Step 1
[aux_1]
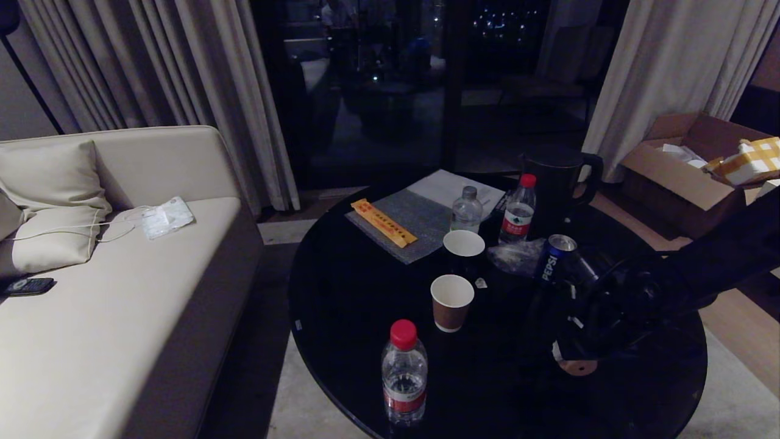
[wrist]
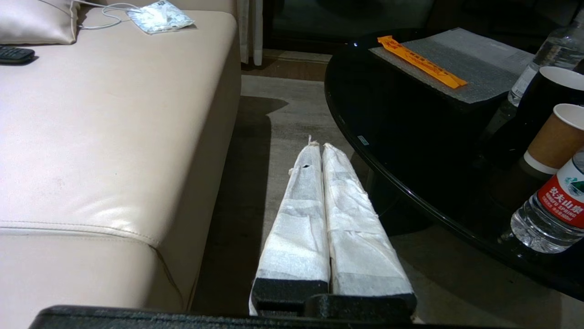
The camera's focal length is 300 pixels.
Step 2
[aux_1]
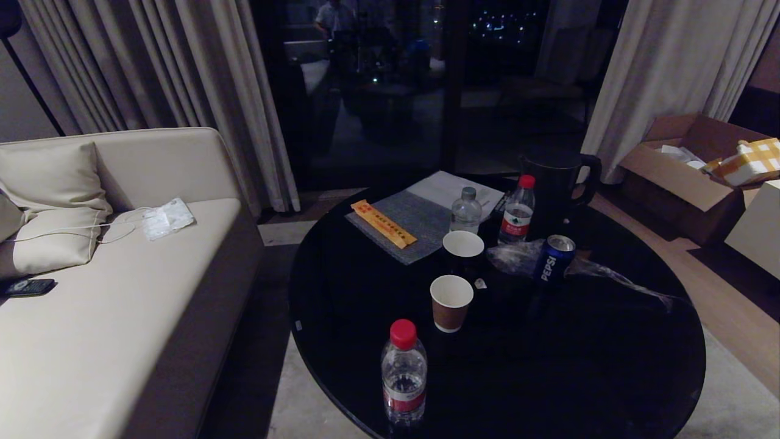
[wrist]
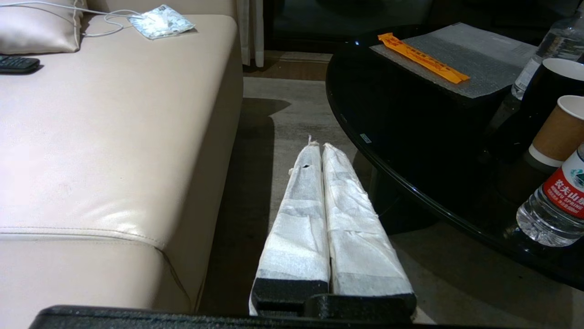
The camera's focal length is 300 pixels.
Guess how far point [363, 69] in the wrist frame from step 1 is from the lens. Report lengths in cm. 73.0
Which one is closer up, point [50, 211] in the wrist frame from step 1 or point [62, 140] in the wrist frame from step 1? point [50, 211] in the wrist frame from step 1
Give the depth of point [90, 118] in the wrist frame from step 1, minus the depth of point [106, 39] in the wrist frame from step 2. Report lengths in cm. -22.8
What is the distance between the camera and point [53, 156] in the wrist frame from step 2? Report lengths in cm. 45.3
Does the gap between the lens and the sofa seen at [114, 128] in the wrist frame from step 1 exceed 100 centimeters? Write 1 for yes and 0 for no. 0
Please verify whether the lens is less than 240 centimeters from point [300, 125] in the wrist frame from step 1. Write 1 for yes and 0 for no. 1
